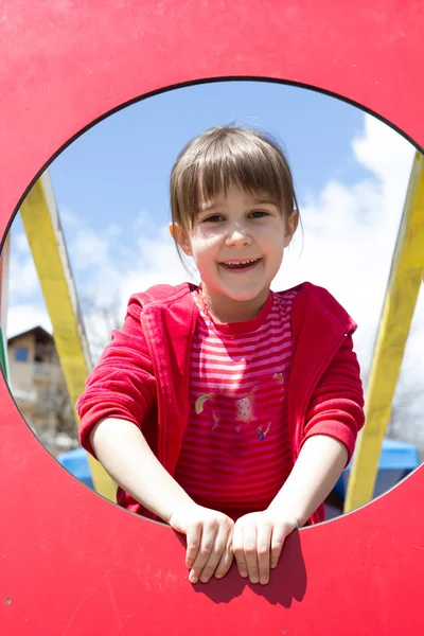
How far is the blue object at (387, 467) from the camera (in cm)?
289.5
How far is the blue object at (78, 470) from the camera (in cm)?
288.5
